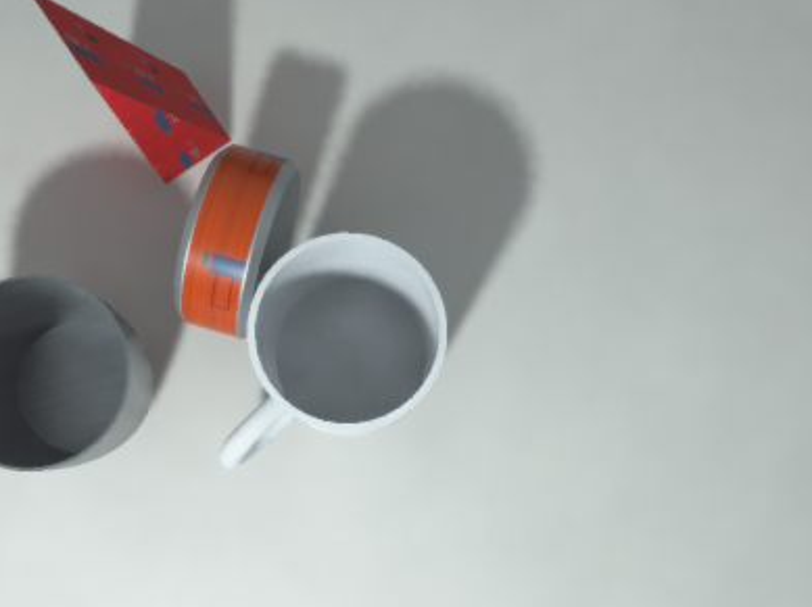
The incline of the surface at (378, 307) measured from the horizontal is 0 deg.
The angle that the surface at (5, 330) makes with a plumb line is 6 deg.
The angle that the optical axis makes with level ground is 81 deg.
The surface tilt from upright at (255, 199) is 72 deg.
